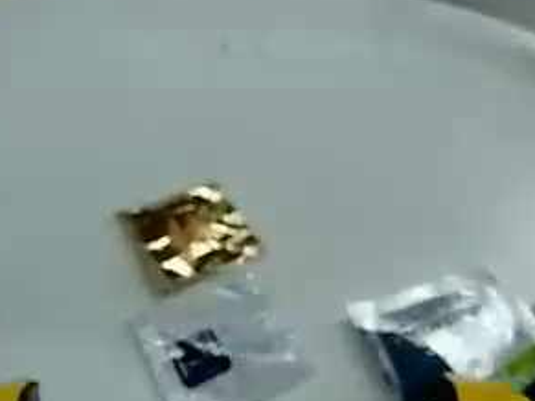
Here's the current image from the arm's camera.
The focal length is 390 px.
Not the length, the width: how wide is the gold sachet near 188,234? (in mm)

62 mm

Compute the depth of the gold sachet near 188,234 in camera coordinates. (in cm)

21.0 cm

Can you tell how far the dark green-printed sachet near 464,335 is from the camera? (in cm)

16.6 cm

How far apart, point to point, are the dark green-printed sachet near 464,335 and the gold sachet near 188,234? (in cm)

15.8 cm

